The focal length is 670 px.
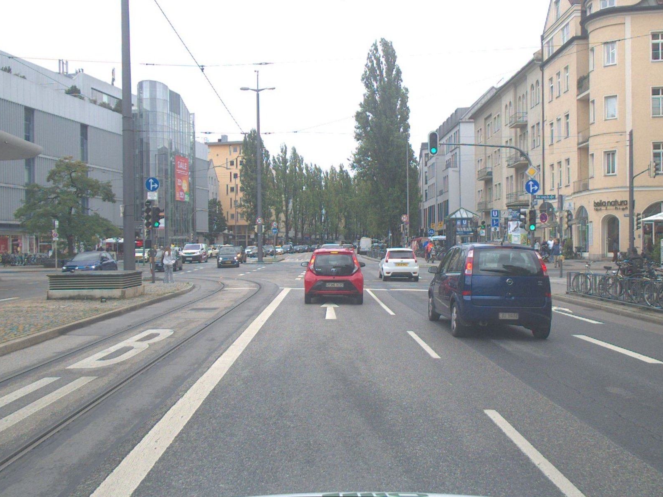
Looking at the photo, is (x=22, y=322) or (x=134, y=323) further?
(x=134, y=323)

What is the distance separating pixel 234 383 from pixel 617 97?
47758 mm

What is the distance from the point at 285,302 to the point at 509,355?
29.8 ft

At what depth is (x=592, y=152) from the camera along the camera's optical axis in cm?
4989

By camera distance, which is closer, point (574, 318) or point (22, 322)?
point (22, 322)

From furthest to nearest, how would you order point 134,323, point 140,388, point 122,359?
point 134,323, point 122,359, point 140,388

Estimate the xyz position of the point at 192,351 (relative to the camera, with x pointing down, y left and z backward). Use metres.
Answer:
(1.41, 2.00, -9.66)

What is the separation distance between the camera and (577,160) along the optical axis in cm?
5449

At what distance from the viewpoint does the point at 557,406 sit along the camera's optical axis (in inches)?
256

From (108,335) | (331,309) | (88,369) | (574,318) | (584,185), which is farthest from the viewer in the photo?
(584,185)

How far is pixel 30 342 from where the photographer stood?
10.4 m

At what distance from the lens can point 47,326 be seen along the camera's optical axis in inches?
468

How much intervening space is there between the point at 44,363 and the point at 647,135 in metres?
47.9

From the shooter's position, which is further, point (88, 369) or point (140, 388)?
point (88, 369)

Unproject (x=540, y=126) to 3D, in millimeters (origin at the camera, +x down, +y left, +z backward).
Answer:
(-11177, -19966, -63712)

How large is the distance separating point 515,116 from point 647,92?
25.1 m

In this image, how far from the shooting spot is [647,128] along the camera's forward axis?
1882 inches

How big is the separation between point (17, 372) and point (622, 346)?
8.86 meters

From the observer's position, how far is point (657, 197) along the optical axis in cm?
4771

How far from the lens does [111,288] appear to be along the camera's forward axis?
18209 mm

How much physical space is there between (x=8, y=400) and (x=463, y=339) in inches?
280

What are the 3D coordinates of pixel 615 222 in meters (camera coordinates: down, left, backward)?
(-2.01, -23.24, -54.41)

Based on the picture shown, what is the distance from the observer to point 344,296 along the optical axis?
58.0 feet
